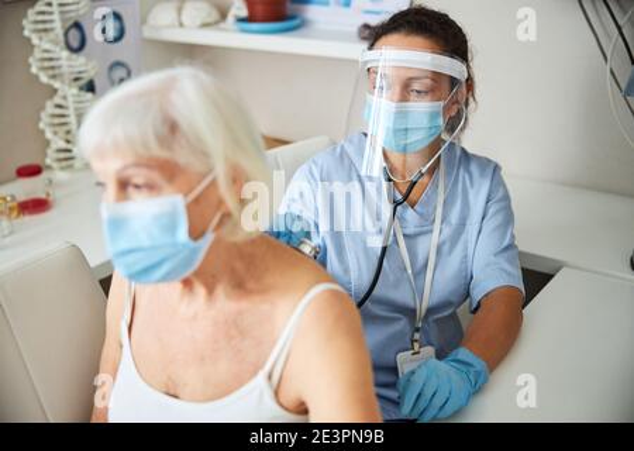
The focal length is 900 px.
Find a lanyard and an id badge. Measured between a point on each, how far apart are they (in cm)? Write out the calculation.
Lanyard: at (430, 260), depth ~ 142.8 cm
Id badge: at (413, 358), depth ~ 137.2 cm
Offset in the image plane ~ 15.1 cm
Depth offset = 142.8 - 137.2 = 5.6 cm
Straight-line distance = sqrt(offset in the image plane**2 + depth offset**2) = sqrt(15.1**2 + 5.6**2) = 16.1 cm
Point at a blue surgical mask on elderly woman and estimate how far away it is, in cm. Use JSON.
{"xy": [155, 237], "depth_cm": 107.3}
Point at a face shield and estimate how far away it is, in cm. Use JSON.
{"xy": [406, 109], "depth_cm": 139.3}
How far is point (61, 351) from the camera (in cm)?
128.8
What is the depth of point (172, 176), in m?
1.060
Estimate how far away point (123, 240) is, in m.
1.076
